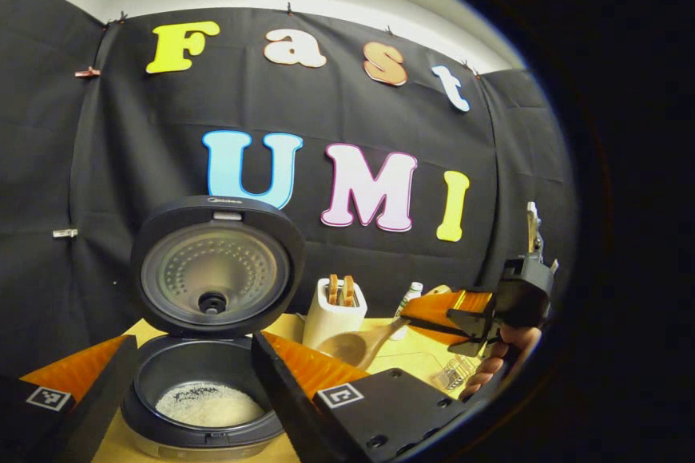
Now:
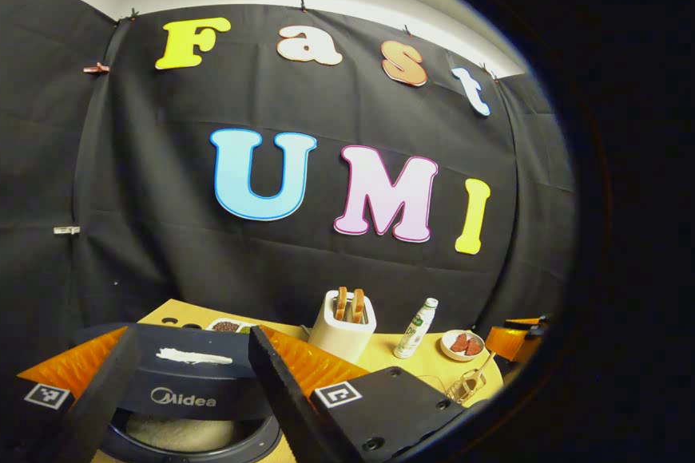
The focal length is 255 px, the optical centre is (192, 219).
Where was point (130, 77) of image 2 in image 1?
[121, 81]
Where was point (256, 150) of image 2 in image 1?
[246, 150]
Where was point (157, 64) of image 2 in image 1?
[148, 68]
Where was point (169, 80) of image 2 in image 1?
[160, 84]
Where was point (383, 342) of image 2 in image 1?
[375, 325]
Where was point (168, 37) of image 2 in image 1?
[158, 41]
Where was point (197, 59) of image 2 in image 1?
[187, 63]
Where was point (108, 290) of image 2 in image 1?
[107, 289]
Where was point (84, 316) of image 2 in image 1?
[85, 316]
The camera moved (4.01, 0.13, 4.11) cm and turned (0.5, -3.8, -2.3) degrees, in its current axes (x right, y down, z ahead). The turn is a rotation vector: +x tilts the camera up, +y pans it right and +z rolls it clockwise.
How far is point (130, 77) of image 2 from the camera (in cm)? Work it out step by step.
In image 1: (121, 81)
Lens distortion: too large to triangulate
Depth by eye ≈ 84.7 cm
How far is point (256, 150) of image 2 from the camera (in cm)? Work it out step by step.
In image 1: (246, 150)
Lens distortion: too large to triangulate
Depth by eye ≈ 75.4 cm
